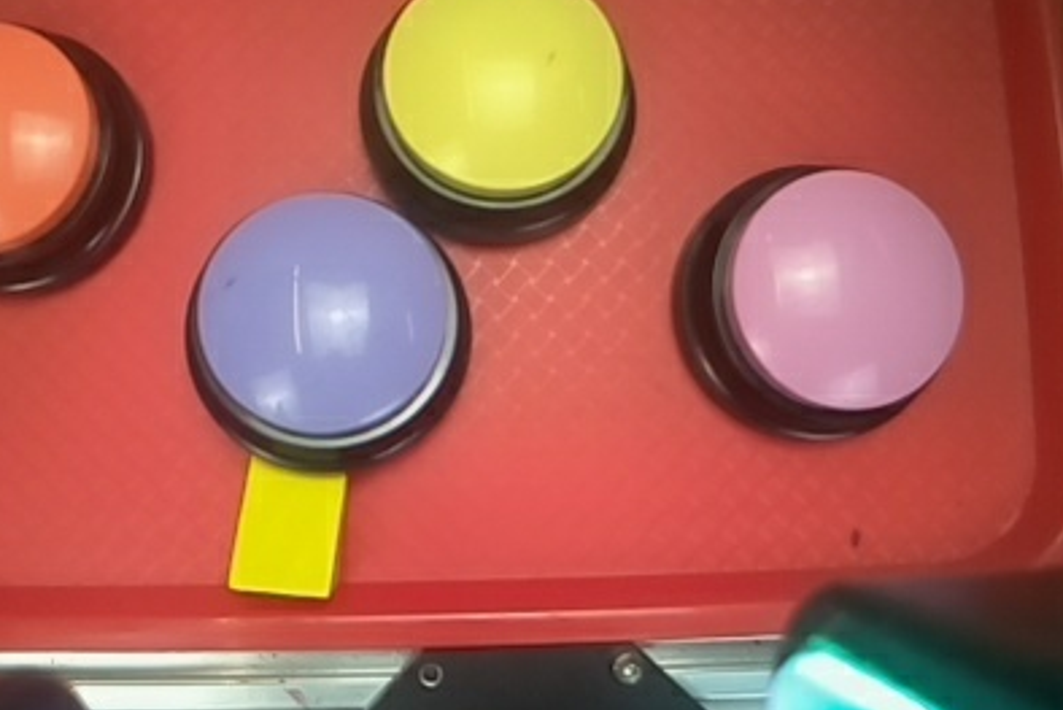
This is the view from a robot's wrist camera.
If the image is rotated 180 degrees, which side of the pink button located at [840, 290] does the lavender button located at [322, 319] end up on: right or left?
right

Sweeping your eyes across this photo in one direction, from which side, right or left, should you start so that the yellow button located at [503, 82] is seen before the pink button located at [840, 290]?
left

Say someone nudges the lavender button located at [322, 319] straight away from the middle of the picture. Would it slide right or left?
left

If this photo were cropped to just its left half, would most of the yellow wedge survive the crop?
yes

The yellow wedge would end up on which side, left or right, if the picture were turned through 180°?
right

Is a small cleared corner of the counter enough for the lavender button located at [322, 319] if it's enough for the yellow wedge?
no

